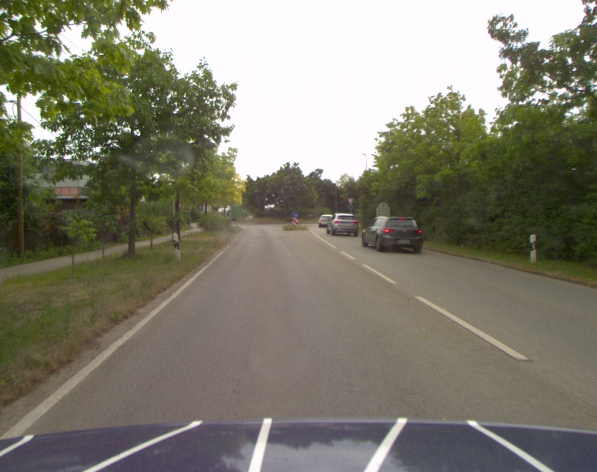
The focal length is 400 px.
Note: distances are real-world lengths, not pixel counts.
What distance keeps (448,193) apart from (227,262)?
14.9m

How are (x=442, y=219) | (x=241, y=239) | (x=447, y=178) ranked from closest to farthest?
(x=447, y=178) < (x=442, y=219) < (x=241, y=239)

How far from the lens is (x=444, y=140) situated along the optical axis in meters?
21.2

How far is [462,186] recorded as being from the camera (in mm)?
21582

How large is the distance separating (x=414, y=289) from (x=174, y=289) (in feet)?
17.4

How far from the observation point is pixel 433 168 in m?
23.8

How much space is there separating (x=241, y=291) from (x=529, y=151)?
34.3 ft

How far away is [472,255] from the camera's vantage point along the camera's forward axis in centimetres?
1785

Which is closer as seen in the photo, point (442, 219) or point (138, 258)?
point (138, 258)

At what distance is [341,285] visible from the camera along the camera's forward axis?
367 inches

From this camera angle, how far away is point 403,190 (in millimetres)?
30810

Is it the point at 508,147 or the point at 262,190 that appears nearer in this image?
the point at 508,147

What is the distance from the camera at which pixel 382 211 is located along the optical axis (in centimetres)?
3379

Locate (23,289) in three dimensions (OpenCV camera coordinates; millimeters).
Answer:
(-6391, 1243, 8770)

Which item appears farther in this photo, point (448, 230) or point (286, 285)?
point (448, 230)

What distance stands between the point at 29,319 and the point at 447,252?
16027mm

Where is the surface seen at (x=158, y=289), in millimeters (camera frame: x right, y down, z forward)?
(-2936, 1096, 8055)

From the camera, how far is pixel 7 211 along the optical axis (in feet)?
50.2

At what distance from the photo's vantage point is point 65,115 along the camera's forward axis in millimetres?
5388

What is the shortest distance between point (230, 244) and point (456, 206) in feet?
38.1

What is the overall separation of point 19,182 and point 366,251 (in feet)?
48.1

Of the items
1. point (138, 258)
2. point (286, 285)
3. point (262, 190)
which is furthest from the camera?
point (262, 190)

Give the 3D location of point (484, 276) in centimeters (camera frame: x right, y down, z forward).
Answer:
(506, 110, 1151)
